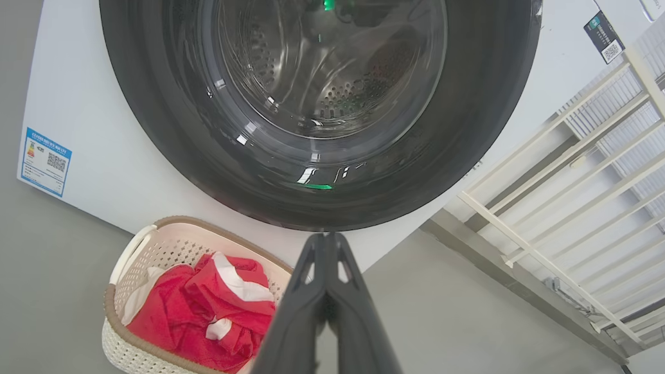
In camera coordinates, pixel (x=79, y=35) has a depth of 15.2 inches.
Measured in 3D, the distance from pixel (x=257, y=197) to pixel (x=79, y=35) is 11.9 inches.
The segment joining pixel (x=469, y=51) and pixel (x=562, y=343) has a length of 81.6 inches.
Pixel (x=562, y=343) appears at a camera distance of 67.7 inches.
Of pixel (x=631, y=33) and pixel (x=245, y=242), the lower depth value goes to pixel (x=631, y=33).
Between pixel (x=257, y=197) and pixel (x=469, y=51), the one that lies farther from the camera is pixel (x=257, y=197).
Going straight from pixel (x=652, y=81) to pixel (x=631, y=33) covers 49.6 inches.
The distance from the camera to pixel (x=652, y=81) is 48.8 inches.
